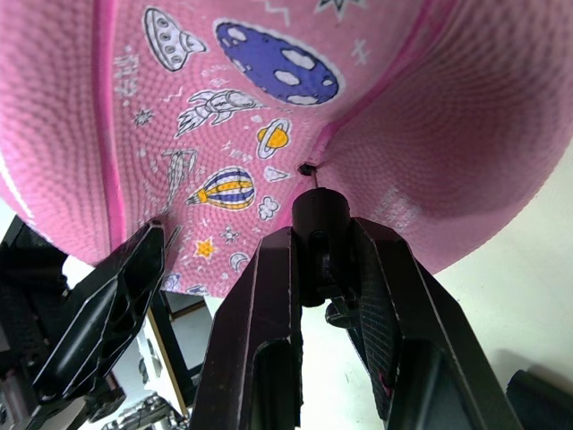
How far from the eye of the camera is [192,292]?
0.515 ft

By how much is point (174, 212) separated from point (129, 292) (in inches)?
1.25

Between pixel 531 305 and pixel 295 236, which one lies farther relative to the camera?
pixel 531 305

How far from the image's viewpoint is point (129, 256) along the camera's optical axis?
114 mm

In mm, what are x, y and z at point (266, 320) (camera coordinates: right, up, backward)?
(-4, -19, -61)

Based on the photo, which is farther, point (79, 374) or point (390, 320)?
point (79, 374)

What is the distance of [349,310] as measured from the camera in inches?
3.35

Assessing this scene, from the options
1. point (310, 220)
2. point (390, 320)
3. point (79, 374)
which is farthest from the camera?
point (79, 374)

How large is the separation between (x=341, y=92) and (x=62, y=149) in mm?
62

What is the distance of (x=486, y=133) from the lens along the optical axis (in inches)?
2.85

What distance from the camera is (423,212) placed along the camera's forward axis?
10.9 centimetres

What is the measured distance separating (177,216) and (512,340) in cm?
15.9

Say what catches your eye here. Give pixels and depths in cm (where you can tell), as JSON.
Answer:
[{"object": "needle", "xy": [314, 178]}, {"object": "small black fitting", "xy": [320, 224], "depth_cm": 9.1}]

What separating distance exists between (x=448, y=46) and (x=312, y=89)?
1.06 inches

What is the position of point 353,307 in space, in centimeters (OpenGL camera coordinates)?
(1.6, -2.3, -8.5)

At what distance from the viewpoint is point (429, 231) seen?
113 mm

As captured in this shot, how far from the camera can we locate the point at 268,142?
115 millimetres

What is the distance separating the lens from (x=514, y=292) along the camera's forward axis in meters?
0.15
